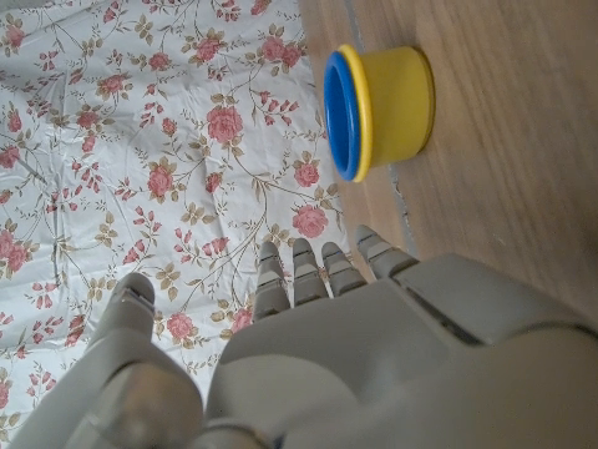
What's the length of the vector from the surface at 231,307 to the surface at 510,121?
(1) 0.32 m (2) 0.22 m (3) 0.46 m
Answer:
3
Depth to the surface at 295,132, please.
(1) 0.58 m (2) 0.20 m (3) 0.34 m (4) 0.98 m
Answer:
1
How far off is the surface at 320,196 from whoever took this picture?
(1) 0.18 m (2) 0.32 m (3) 0.54 m (4) 0.94 m
Answer:
3
Is the surface at 106,181 less than 0.41 m away from where the picture was taken?
(1) No (2) Yes
Answer:
1
what depth is the surface at 510,121 at
(1) 0.06 m (2) 0.13 m (3) 0.03 m
Answer:
2
I need to know: is the surface at 227,177 over 1.1 m from the camera?
(1) Yes (2) No
Answer:
2
What's the distance from my viewpoint to the surface at 231,307?
(1) 0.50 m (2) 1.79 m (3) 0.95 m
Answer:
1
